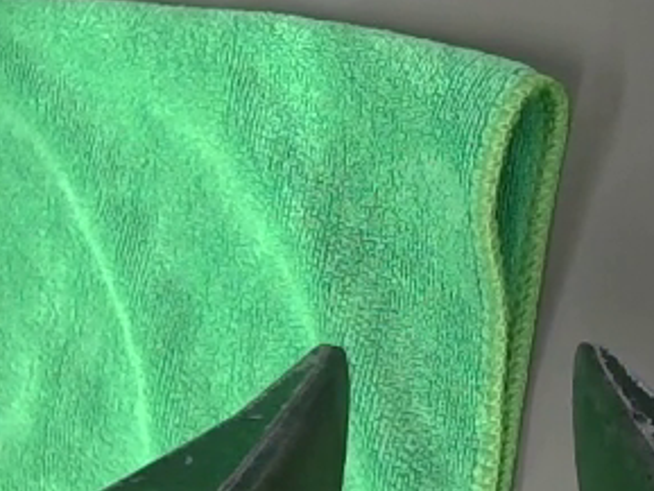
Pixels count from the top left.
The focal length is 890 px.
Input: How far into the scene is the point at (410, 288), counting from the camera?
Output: 0.195 meters.
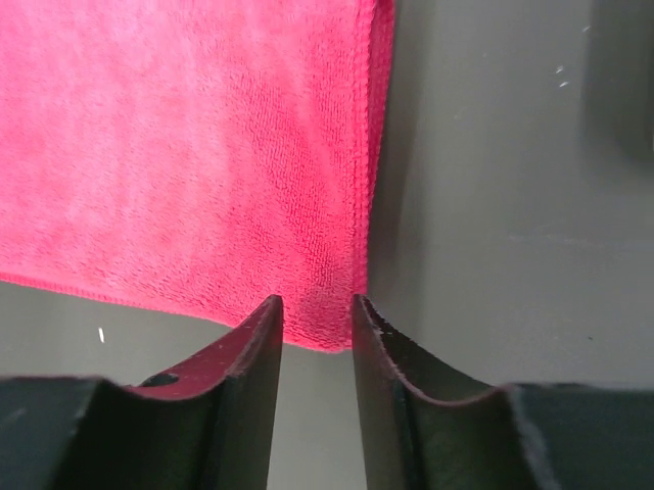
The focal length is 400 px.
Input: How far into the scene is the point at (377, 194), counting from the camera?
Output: 0.165 meters.
